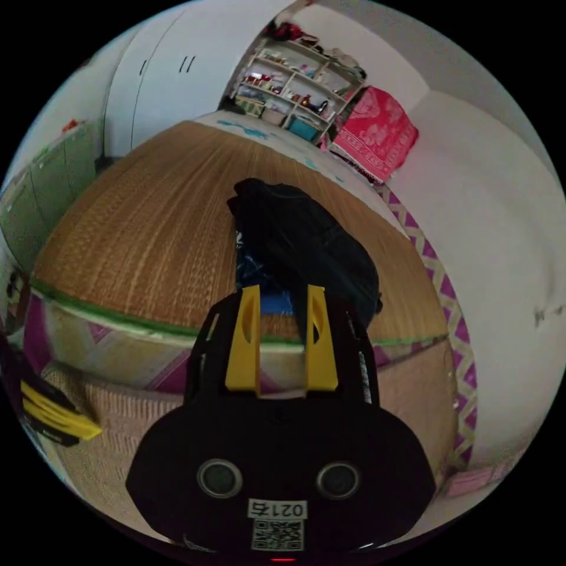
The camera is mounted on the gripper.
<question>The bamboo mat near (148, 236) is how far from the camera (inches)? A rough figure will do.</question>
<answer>12 in, roughly.</answer>
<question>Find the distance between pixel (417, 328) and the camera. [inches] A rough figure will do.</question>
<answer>The camera is 30 in from pixel (417, 328).</answer>
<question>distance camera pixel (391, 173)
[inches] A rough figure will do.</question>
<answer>I'd say 69 in.</answer>
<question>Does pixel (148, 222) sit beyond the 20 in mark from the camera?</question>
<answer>No.</answer>
